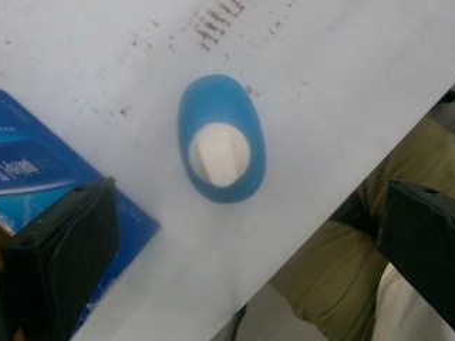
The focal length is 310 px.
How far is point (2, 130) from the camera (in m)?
0.29
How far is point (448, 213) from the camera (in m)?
0.07
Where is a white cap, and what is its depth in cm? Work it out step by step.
Location: (218, 151)
Edge pixels: (192, 140), (247, 167)
Size in pixels = sqrt((247 - 192)^2 + (167 - 140)^2) = 61 px
Physical size: about 3.2 cm
Depth = focal length * physical size / size in pixels = 310 * 3.2 / 61 = 16.3 cm
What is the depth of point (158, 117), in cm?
35.1
